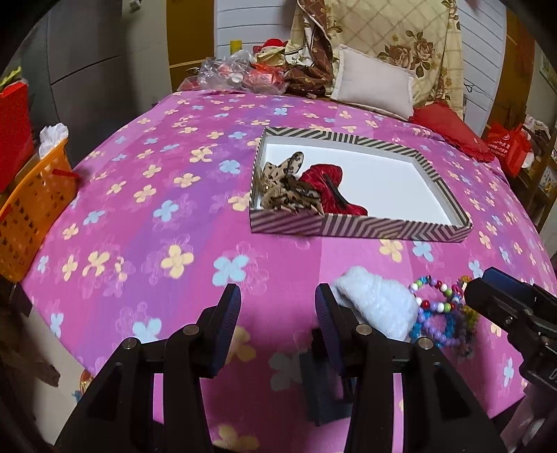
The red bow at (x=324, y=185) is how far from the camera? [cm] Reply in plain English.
Along the camera's viewing axis, the red bow at (x=324, y=185) is 26.2 centimeters out.

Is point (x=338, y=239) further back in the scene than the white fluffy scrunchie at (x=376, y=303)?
Yes.

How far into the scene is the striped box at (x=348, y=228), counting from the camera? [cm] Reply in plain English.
In camera coordinates, the striped box at (x=348, y=228) has a depth of 23.2 centimeters.

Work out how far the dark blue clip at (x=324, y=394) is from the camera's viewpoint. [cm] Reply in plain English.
The range from the camera to the dark blue clip at (x=324, y=394) is 13.8 centimeters.

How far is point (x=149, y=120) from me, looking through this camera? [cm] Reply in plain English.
In this image, the depth of point (x=149, y=120) is roughly 49.4 centimeters.

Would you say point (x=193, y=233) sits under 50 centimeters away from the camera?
Yes.

